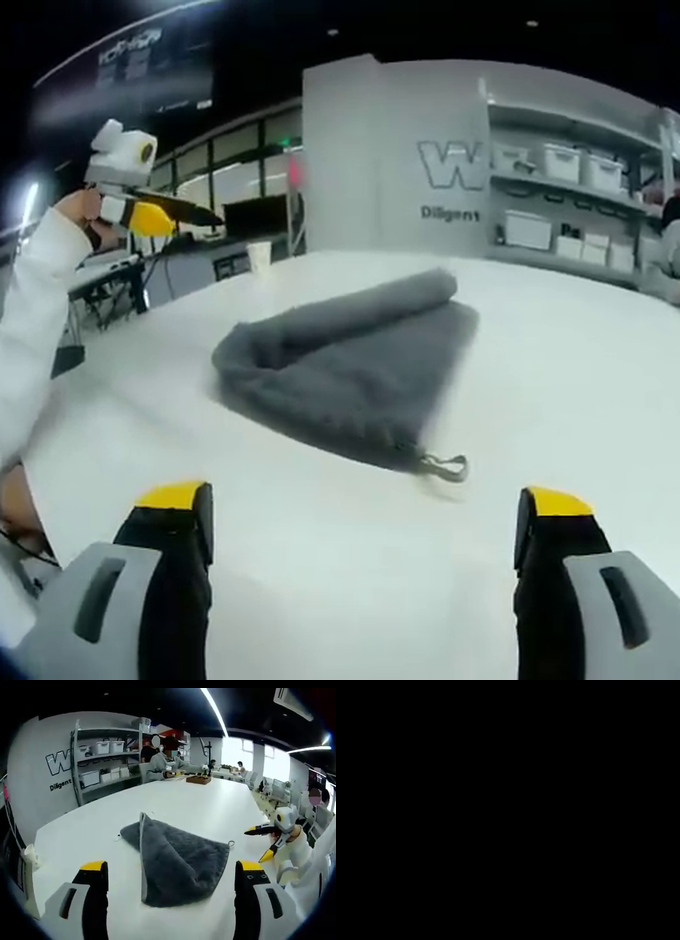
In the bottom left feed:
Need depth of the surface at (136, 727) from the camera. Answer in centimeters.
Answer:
209
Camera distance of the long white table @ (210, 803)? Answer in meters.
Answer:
0.70
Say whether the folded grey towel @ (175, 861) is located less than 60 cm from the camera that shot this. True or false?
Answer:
True
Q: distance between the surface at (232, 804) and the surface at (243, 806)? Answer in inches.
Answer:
4
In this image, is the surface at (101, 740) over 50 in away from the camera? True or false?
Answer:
True
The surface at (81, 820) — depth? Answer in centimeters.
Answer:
49
